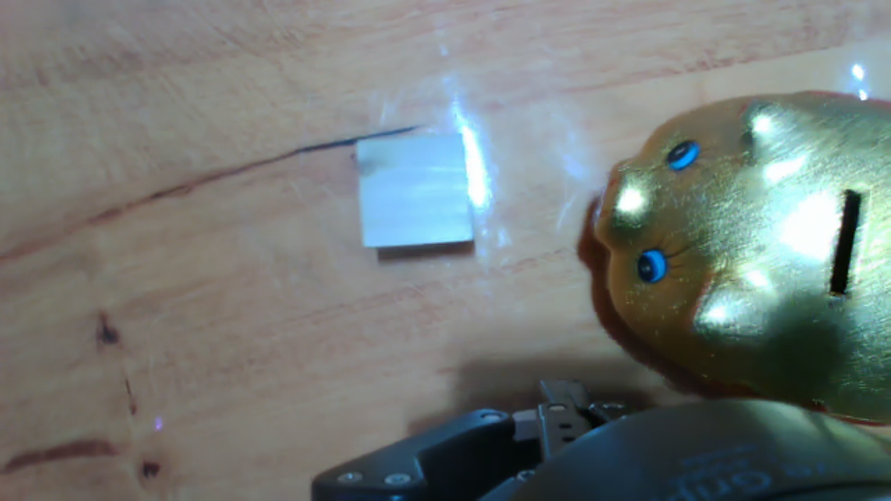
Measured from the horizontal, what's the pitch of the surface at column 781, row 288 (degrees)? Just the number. 13
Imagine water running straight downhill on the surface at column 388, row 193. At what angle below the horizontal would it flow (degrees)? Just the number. 3
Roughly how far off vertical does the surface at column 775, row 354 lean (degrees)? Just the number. 45
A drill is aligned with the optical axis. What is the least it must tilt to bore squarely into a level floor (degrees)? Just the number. 2
